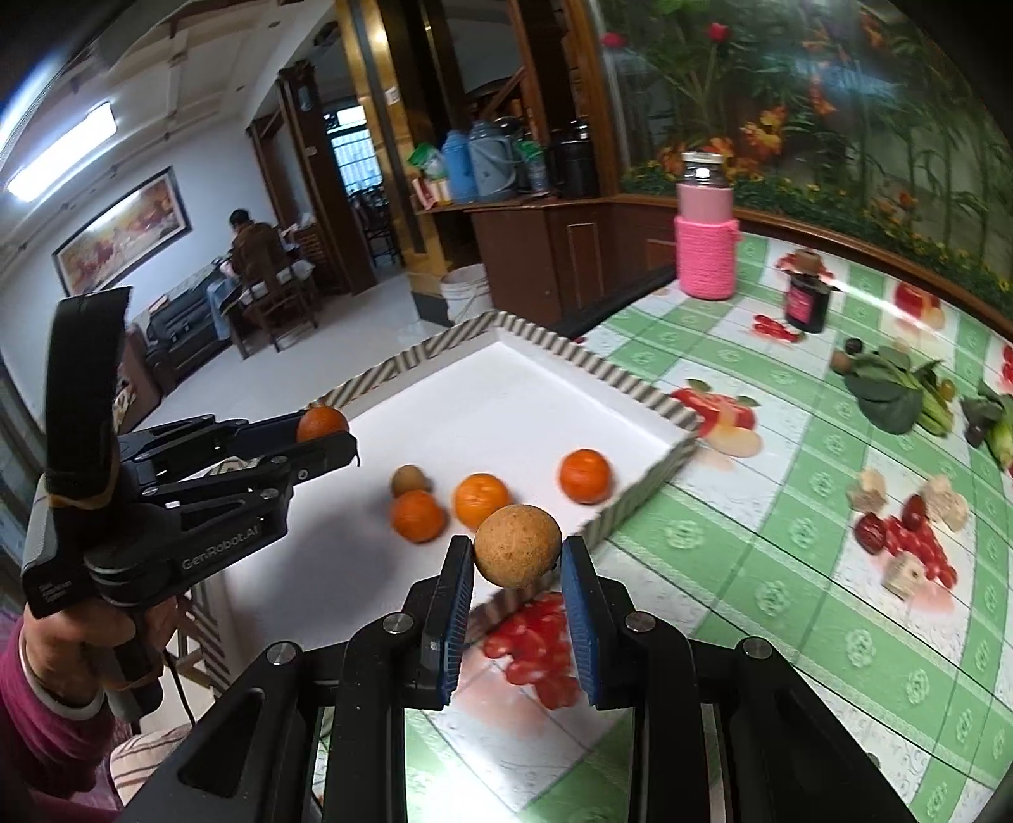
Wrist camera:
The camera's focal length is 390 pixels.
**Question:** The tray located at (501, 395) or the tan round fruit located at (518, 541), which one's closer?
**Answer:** Pretty sure it's the tan round fruit.

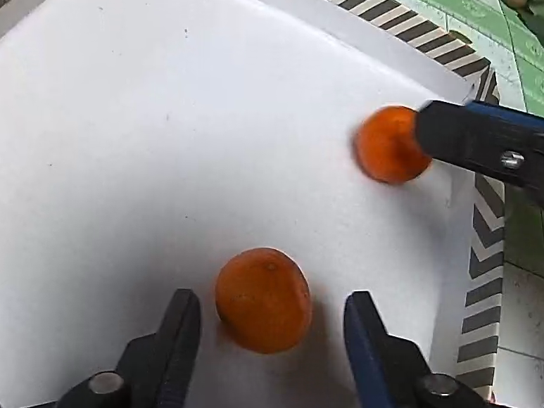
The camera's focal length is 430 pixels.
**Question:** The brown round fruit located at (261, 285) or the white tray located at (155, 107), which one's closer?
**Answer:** Pretty sure it's the brown round fruit.

